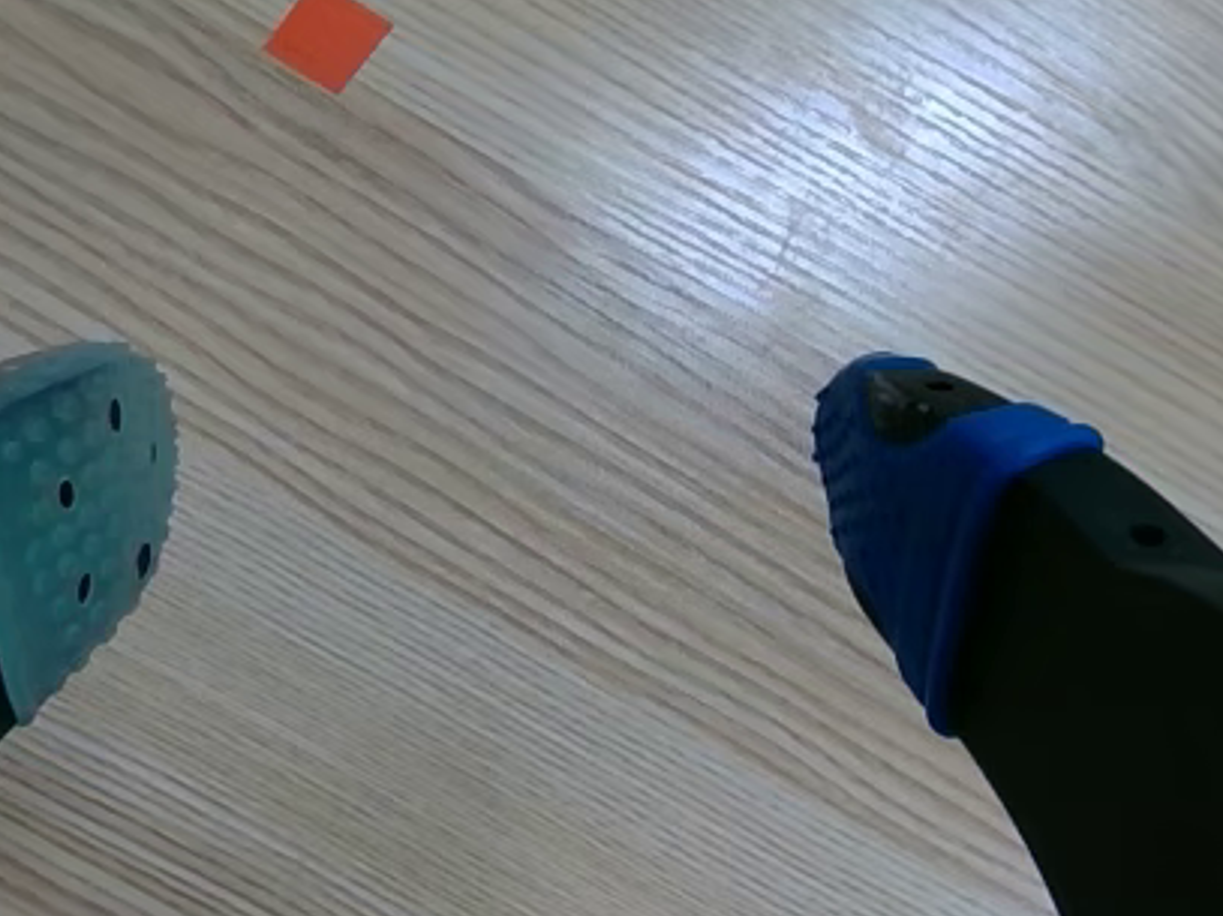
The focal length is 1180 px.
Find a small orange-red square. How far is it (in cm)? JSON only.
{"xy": [329, 37], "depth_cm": 25.4}
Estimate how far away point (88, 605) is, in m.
0.116
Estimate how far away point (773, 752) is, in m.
0.245
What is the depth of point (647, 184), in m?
0.259
